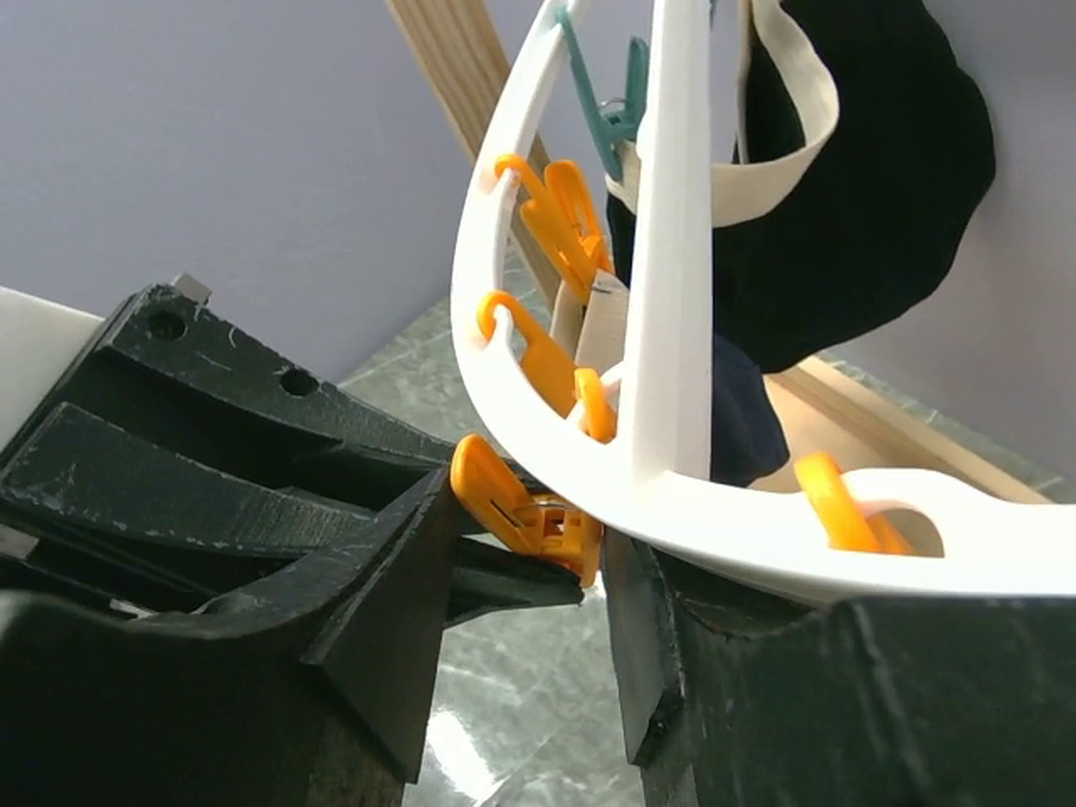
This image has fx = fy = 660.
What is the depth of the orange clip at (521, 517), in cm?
13.4
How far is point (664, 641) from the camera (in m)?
0.07
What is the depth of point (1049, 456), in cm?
45.5
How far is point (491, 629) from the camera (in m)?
0.55
